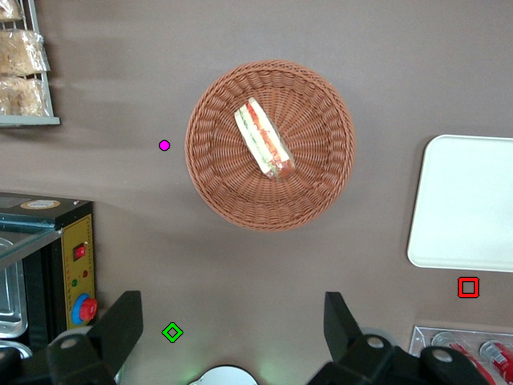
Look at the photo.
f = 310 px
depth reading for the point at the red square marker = 64.6 cm
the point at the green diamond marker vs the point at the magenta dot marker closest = the point at the magenta dot marker
